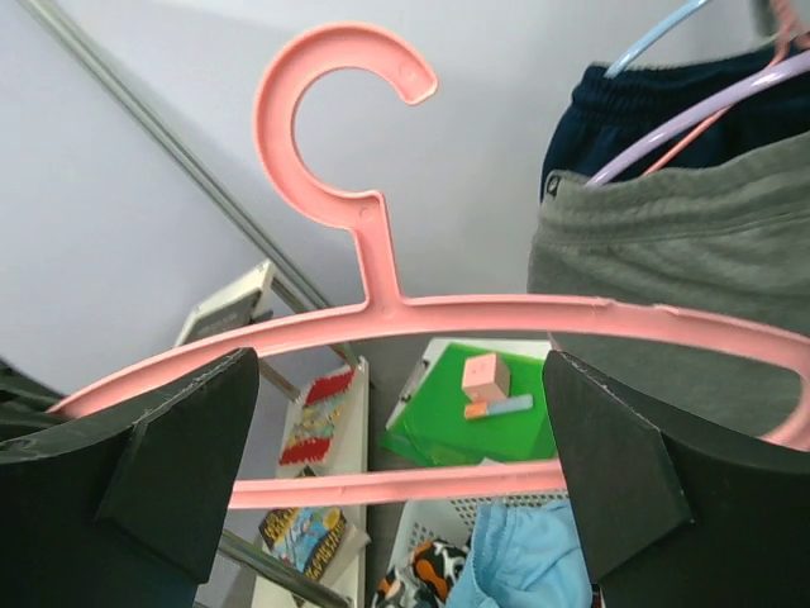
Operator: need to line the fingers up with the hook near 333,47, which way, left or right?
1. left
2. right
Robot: 1
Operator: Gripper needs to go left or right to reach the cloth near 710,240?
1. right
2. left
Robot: 1
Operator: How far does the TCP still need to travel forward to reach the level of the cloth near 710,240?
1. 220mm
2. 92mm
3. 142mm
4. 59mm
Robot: 3
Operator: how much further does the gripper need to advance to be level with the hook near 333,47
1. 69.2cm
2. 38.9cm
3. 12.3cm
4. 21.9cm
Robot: 3
